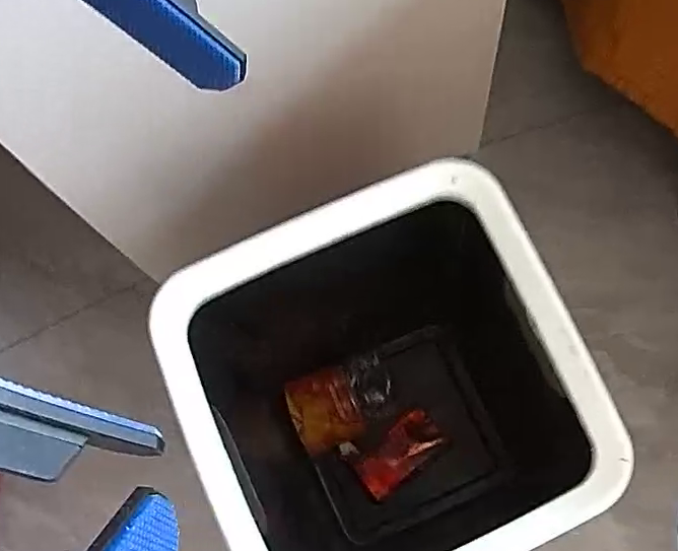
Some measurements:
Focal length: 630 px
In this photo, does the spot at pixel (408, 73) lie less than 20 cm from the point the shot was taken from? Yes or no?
No.
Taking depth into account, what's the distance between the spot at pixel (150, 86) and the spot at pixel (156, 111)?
About 2.5 cm apart.
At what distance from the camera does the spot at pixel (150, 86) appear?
I'd estimate 34.2 cm.
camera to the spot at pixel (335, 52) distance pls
Its depth is about 37.9 cm.
